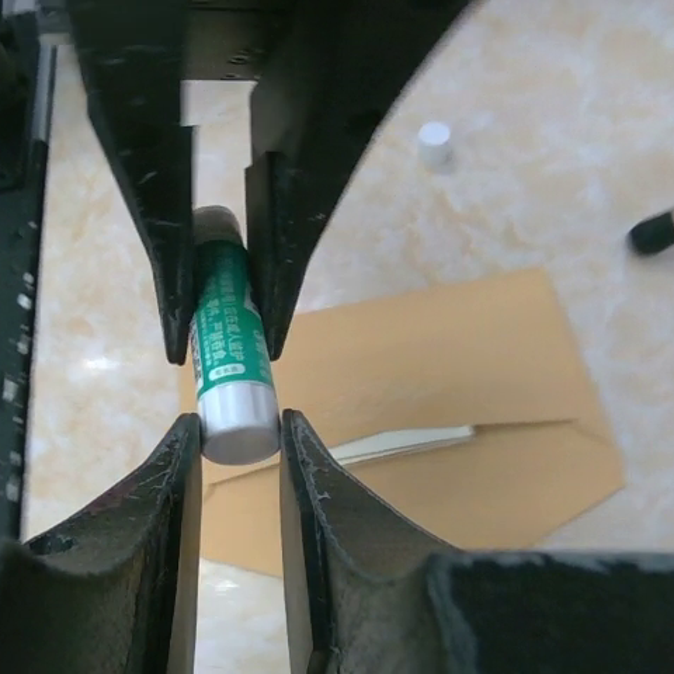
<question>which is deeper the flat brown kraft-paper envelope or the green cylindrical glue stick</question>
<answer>the flat brown kraft-paper envelope</answer>
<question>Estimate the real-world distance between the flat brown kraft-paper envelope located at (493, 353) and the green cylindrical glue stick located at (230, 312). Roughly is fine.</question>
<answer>23 cm</answer>
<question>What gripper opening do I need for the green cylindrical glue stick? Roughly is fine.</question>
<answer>2 cm</answer>
